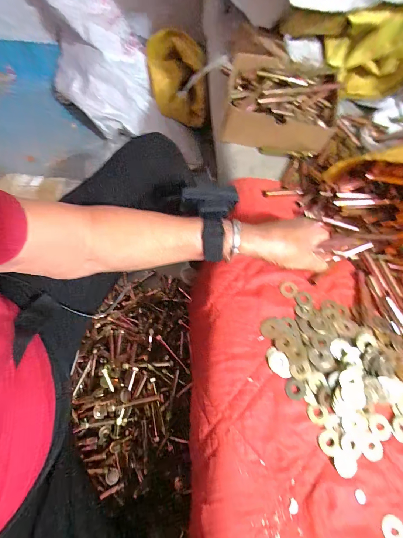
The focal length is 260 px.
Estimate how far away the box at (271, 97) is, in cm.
45.8
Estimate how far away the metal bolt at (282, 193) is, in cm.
41.6
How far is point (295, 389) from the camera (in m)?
0.31
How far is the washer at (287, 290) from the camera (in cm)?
36.1
